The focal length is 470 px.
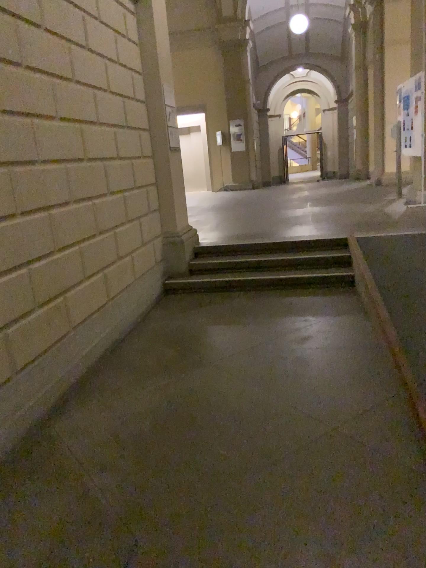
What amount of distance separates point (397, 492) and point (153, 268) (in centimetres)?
347

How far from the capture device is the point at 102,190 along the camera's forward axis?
3.76 m

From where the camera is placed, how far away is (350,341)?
351 cm

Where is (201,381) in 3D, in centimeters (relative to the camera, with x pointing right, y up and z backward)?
(-7, -68, -310)

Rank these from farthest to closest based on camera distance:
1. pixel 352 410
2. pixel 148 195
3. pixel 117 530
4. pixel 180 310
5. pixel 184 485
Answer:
pixel 148 195, pixel 180 310, pixel 352 410, pixel 184 485, pixel 117 530

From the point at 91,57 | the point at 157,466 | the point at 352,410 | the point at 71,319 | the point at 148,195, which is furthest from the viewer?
the point at 148,195

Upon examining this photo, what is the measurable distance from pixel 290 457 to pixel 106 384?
1454mm

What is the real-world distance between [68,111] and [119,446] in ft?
7.37

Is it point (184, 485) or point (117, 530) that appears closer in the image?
point (117, 530)

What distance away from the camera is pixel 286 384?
2953 mm

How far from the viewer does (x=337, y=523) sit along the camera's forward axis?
5.95ft

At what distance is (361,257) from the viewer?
4.53 metres

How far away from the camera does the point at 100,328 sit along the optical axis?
361 cm

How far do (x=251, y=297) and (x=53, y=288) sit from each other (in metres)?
2.32

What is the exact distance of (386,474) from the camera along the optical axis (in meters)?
2.06

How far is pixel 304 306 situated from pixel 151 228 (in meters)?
1.80

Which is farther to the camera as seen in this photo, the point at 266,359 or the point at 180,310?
the point at 180,310

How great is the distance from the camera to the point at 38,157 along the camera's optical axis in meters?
2.83

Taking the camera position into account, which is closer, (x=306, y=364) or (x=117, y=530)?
(x=117, y=530)

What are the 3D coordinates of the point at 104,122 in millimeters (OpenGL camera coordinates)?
(-886, 1281, -3871)

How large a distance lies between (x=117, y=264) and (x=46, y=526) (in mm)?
2390

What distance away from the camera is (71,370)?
123 inches

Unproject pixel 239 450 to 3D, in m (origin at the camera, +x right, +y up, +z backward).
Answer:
(0.14, -0.85, -2.32)
